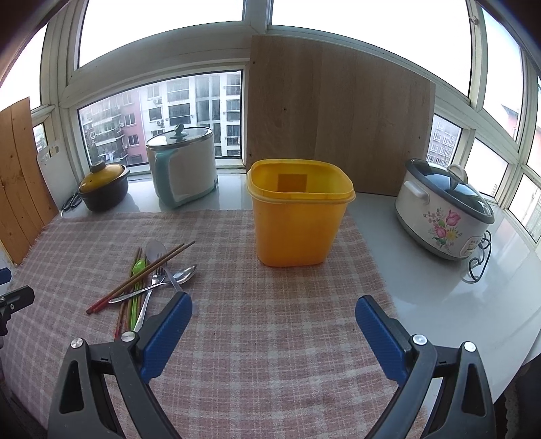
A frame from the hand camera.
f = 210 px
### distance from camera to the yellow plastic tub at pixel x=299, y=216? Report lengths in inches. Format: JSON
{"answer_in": 10}

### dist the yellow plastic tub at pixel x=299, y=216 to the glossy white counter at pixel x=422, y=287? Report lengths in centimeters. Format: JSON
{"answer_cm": 29}

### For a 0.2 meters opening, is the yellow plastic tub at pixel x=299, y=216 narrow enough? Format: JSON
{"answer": true}

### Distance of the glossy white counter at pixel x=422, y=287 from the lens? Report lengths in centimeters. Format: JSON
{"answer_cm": 31}

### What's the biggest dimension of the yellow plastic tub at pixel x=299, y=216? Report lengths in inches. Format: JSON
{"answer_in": 7}

